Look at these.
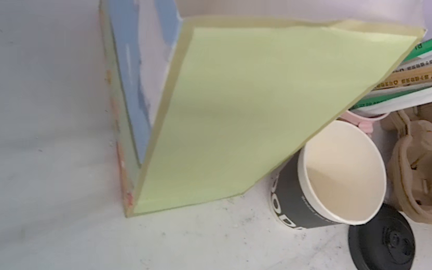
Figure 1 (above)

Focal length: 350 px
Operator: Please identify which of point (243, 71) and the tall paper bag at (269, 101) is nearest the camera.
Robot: point (243, 71)
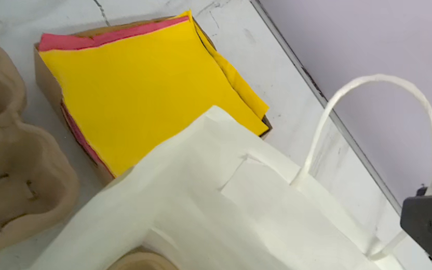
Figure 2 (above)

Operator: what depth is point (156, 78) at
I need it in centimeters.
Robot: 49.4 centimetres
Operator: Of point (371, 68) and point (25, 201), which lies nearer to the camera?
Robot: point (25, 201)
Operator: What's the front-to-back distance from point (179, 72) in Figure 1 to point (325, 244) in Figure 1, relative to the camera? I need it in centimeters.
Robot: 25.1 centimetres
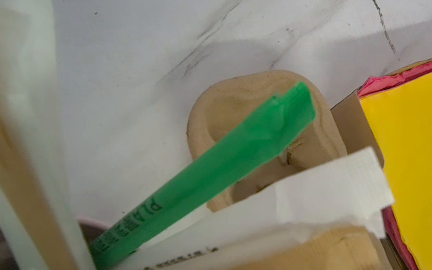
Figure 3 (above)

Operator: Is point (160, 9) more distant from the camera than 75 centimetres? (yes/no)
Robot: no
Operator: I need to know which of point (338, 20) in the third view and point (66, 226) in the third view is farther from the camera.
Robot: point (338, 20) in the third view
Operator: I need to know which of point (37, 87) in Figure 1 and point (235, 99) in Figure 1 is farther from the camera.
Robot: point (37, 87) in Figure 1
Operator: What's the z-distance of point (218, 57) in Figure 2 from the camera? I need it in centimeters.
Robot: 54.3 centimetres
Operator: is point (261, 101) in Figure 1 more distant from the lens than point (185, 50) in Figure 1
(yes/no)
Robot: yes
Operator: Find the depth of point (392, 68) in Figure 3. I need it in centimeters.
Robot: 34.3 centimetres
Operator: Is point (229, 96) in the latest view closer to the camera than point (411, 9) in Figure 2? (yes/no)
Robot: yes
